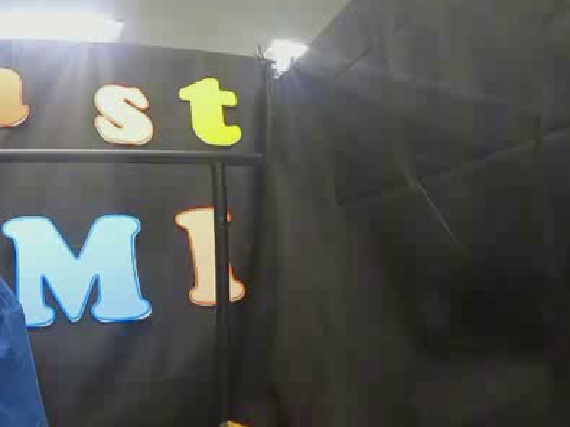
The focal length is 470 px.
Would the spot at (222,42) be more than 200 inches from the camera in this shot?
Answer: no
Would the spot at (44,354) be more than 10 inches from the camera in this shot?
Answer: yes
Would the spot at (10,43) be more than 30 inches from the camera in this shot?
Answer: yes
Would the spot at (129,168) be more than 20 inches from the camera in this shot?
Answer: yes
